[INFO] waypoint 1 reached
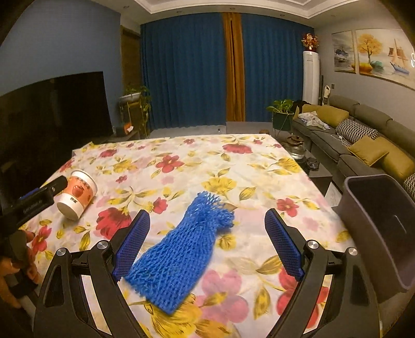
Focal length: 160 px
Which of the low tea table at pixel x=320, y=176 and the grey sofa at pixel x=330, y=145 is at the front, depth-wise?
the low tea table
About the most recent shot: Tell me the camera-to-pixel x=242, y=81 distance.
8.8 feet
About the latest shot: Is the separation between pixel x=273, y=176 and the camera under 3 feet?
yes
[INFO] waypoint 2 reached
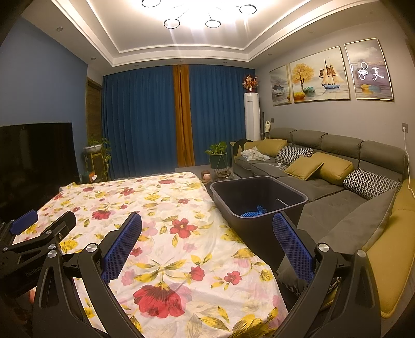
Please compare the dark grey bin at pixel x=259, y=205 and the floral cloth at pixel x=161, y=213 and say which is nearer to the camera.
the floral cloth
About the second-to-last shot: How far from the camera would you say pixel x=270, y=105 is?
9.4 feet
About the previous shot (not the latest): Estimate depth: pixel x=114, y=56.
5.5 feet
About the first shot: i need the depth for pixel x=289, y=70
8.0 feet
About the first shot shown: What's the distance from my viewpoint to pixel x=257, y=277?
0.5 feet
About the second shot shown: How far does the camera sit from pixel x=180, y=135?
11.1 feet
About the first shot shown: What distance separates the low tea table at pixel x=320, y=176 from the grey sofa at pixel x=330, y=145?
2.7 feet
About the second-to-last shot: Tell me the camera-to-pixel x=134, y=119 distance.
6.7 feet
